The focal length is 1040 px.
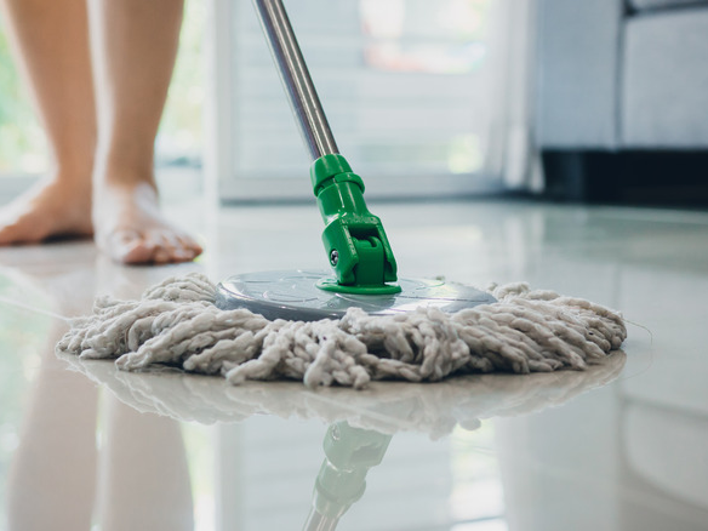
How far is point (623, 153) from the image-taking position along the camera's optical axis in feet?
8.96

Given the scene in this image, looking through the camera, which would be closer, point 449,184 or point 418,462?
point 418,462

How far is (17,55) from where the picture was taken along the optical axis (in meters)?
1.50

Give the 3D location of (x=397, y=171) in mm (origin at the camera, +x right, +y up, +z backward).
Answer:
(115, 251, -2771)

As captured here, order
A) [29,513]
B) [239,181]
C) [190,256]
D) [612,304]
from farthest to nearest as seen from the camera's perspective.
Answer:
1. [239,181]
2. [190,256]
3. [612,304]
4. [29,513]

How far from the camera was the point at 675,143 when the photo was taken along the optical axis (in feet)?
7.23

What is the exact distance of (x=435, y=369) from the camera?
602 mm

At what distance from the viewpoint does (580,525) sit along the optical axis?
1.26 feet

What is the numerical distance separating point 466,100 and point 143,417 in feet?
8.01

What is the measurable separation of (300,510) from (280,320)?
0.25m

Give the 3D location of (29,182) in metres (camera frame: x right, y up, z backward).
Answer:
(-0.80, 0.20, -2.55)

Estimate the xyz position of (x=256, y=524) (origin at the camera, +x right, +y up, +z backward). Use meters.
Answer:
(-0.04, -0.10, -0.39)

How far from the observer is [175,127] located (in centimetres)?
300

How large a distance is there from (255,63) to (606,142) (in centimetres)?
86

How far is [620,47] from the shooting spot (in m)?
2.35

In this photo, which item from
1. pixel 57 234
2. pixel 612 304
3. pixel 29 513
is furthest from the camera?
pixel 57 234

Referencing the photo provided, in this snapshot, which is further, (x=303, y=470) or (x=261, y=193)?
(x=261, y=193)

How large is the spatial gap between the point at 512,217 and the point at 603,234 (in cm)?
40

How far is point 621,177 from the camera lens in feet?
8.76

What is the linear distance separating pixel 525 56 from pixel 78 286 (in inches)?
73.7

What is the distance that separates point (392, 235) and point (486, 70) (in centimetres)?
120

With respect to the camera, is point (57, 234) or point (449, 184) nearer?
point (57, 234)

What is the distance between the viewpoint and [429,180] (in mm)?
2758
